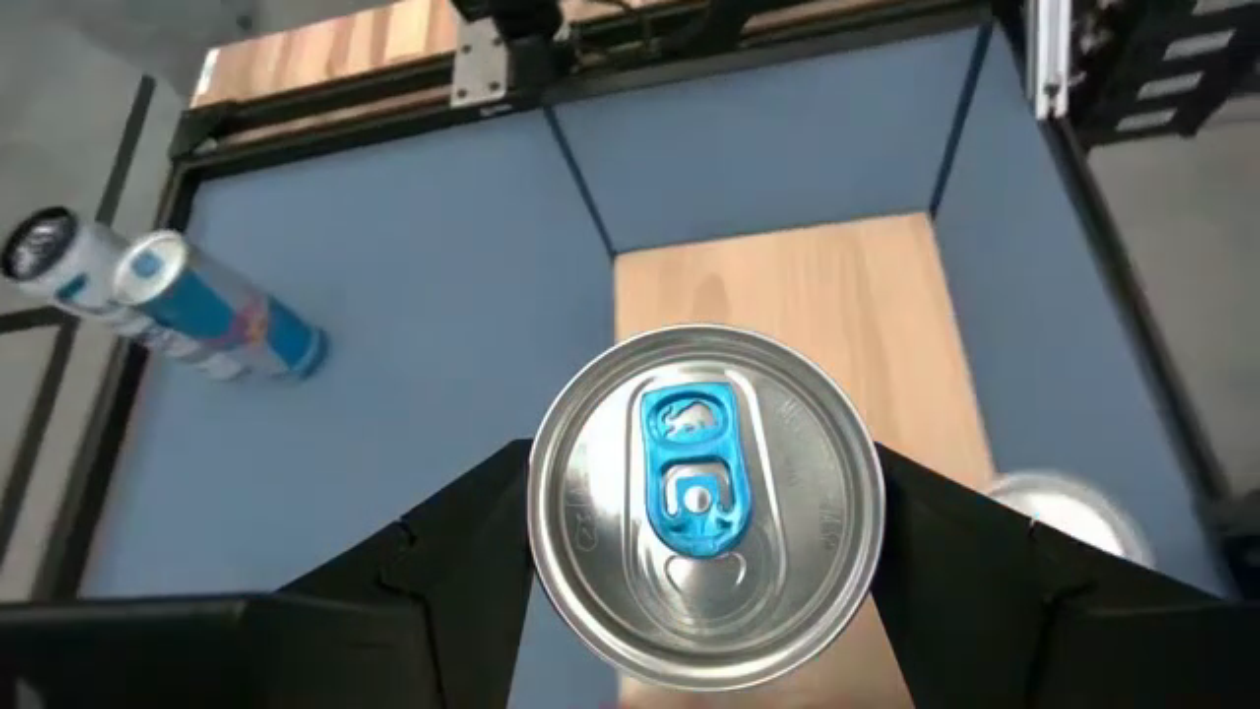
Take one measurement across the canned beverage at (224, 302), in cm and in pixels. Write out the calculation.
Physical size ≈ 5.2 cm
Edges: (203, 345), (238, 277)
Apparent size = √((238 − 203)² + (345 − 277)²) = 76 px
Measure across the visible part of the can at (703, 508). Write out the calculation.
Physical size ≈ 4.9 cm
Edges: (528, 508), (882, 508)
Apparent size = 882 − 528 = 354 px
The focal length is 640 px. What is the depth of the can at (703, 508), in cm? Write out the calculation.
Distance from the camera = focal length × physical size / apparent size = 640 × 4.9 / 354 = 8.9 cm
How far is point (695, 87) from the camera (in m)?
0.534
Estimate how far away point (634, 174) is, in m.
0.510
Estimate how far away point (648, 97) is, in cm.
54.1
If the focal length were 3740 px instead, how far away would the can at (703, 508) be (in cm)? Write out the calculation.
Distance from the camera = focal length × physical size / apparent size = 3740 × 4.9 / 354 = 51.8 cm
